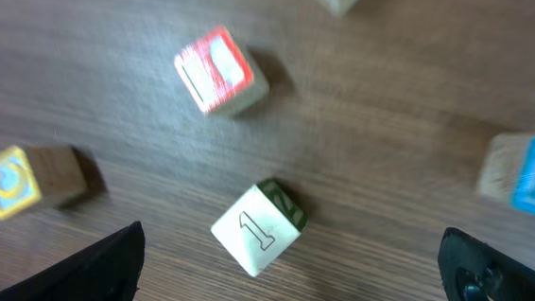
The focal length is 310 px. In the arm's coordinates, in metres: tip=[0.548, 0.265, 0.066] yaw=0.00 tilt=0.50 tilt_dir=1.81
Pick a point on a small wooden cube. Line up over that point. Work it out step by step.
Small wooden cube: pixel (37, 174)
Spot straight below the gripper: (308, 203)
Error right in the image ≈ -0.138 m
Error up in the image ≈ 0.014 m
Image right, in the arm's axes = (cos(yaw), sin(yaw)) = (cos(0.00), sin(0.00)) = (1.000, 0.000)
Image up, in the arm's axes = (-sin(yaw), cos(yaw)) = (0.000, 1.000)
Move = error right · image right + error up · image up = -0.138 · (1.000, 0.000) + 0.014 · (0.000, 1.000) = (-0.138, 0.014) m
Goal = tip + move = (0.548, 0.265) + (-0.138, 0.014) = (0.410, 0.279) m
Distance to move = √((-0.138)² + 0.014²) = 0.139 m
Already lined up (within 0.02 m)? 0.139 ≥ 0.02, so no
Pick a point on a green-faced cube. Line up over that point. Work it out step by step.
Green-faced cube: pixel (258, 228)
Spot straight below the gripper: (308, 203)
Error right in the image ≈ -0.020 m
Error up in the image ≈ -0.007 m
Image right, in the arm's axes = (cos(yaw), sin(yaw)) = (cos(0.00), sin(0.00)) = (1.000, 0.000)
Image up, in the arm's axes = (-sin(yaw), cos(yaw)) = (0.000, 1.000)
Move = error right · image right + error up · image up = -0.020 · (1.000, 0.000) + (-0.007) · (0.000, 1.000) = (-0.020, -0.007) m
Goal = tip + move = (0.548, 0.265) + (-0.020, -0.007) = (0.528, 0.258) m
Distance to move = √((-0.020)² + (-0.007)²) = 0.021 m
Already lined up (within 0.02 m)? 0.021 ≥ 0.02, so no
